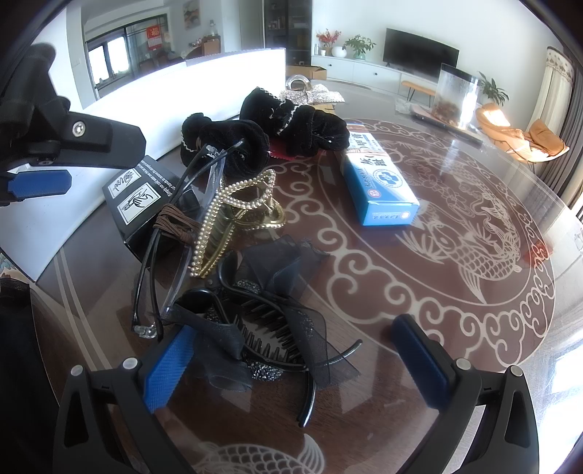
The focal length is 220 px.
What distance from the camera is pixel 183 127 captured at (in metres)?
0.178

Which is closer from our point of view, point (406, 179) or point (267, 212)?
point (267, 212)

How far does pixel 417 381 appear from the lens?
72 millimetres

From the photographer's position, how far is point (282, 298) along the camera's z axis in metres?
0.117

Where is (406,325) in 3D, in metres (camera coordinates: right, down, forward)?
(0.053, 0.036, 0.093)

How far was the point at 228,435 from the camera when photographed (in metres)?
0.078

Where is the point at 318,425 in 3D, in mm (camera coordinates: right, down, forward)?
(11, 83, 83)

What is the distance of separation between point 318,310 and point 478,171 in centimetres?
30.1

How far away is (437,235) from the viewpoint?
5.93 inches

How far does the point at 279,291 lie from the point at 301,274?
19 millimetres

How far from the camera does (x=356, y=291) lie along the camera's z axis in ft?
0.412

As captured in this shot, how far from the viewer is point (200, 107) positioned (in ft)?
0.757

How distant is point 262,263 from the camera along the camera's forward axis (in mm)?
131

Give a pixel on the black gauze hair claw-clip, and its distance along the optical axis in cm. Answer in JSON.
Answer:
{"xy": [270, 321], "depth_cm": 10.8}

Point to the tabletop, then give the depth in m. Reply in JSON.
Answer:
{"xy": [419, 292], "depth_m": 0.123}

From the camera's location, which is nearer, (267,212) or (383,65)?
(267,212)

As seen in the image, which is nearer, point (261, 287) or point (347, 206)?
point (261, 287)

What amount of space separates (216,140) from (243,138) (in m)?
0.024

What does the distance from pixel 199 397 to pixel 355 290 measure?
0.105 m
